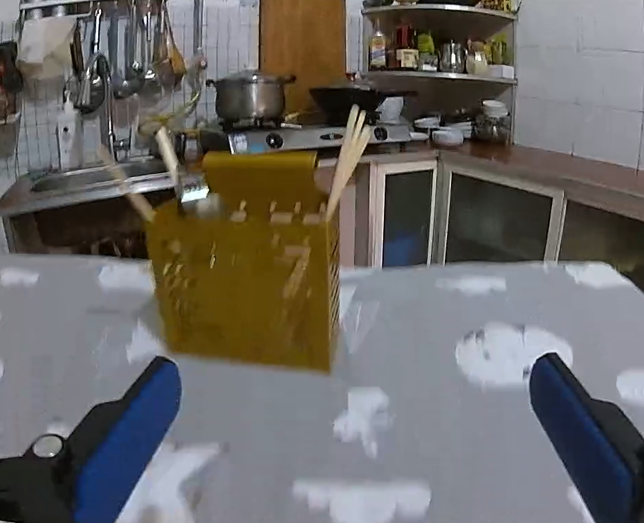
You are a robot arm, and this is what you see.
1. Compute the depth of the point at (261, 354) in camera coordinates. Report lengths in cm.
35 cm
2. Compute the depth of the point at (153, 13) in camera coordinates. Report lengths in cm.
133 cm
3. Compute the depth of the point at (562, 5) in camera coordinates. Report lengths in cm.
141 cm
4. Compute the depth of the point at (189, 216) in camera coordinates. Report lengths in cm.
38 cm
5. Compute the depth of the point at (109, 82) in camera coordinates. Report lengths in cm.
128 cm
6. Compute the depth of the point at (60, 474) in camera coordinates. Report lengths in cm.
6 cm
